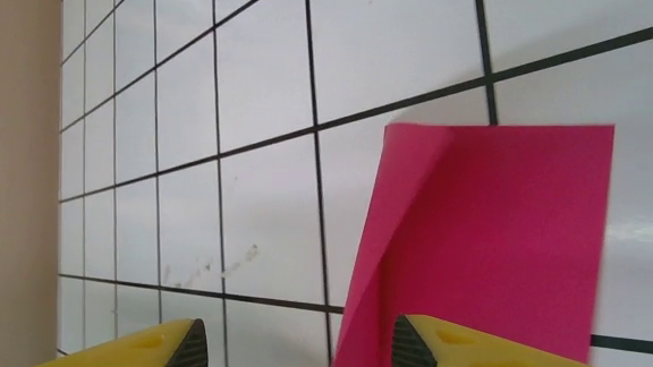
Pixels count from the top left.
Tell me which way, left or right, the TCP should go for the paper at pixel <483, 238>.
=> Going by the photo, right.
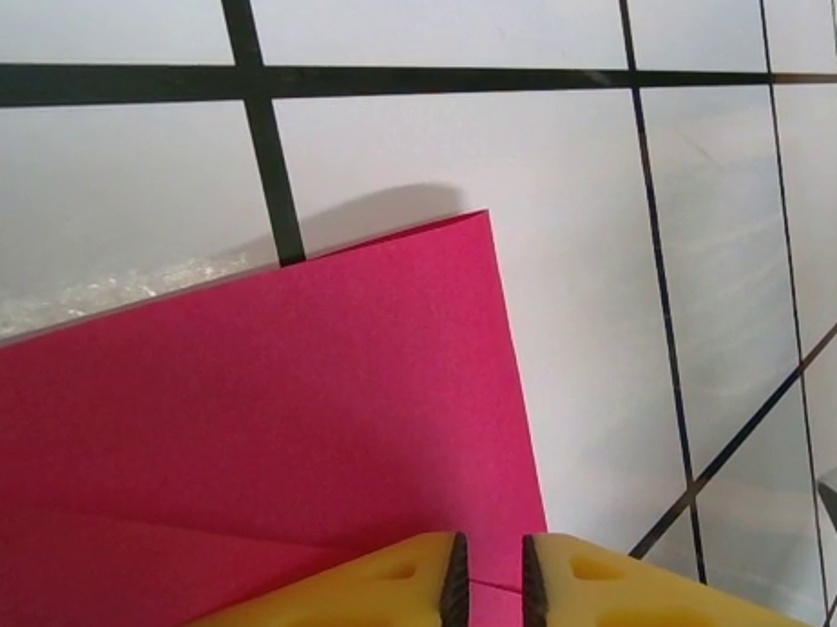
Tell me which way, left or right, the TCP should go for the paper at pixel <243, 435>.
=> Going by the photo, left.
